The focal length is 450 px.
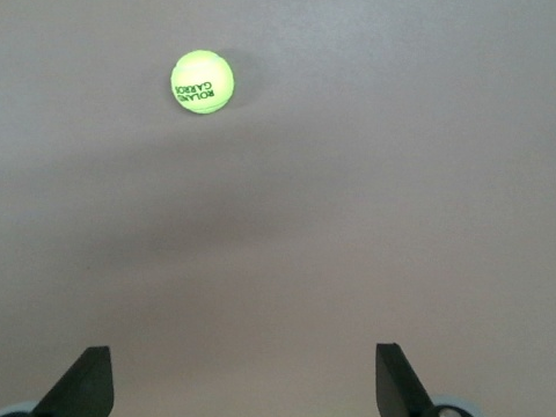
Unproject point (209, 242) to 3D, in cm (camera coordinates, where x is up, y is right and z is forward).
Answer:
(-4.3, -8.9, 57.8)

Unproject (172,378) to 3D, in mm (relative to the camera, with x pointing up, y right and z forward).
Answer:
(-237, -148, 634)

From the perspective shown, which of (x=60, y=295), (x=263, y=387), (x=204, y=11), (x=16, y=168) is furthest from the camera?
(x=263, y=387)

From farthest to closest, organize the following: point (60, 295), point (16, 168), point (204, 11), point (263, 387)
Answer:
point (263, 387) → point (60, 295) → point (16, 168) → point (204, 11)

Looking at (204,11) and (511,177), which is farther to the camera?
(511,177)

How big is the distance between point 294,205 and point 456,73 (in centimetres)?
25.1

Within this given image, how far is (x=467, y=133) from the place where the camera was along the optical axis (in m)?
0.547

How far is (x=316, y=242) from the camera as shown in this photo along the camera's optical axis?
0.582m

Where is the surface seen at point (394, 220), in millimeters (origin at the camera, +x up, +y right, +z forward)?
(-15, 149, 577)

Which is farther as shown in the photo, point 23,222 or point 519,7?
point 23,222

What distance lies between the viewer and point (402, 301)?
61.0 cm

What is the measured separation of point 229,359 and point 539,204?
45.9 cm

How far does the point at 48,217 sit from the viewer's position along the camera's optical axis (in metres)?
0.563

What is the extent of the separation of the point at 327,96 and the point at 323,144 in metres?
0.057

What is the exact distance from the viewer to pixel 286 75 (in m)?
0.522

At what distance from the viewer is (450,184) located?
56.5 centimetres

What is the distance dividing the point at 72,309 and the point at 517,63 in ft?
2.111

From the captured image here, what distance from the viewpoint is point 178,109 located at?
1.738 ft

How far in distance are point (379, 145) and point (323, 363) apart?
0.311 m

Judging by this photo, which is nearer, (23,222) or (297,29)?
(297,29)

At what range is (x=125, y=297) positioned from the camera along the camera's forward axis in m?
0.597

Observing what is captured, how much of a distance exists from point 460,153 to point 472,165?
0.022 meters

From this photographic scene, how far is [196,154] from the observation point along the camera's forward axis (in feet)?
1.792
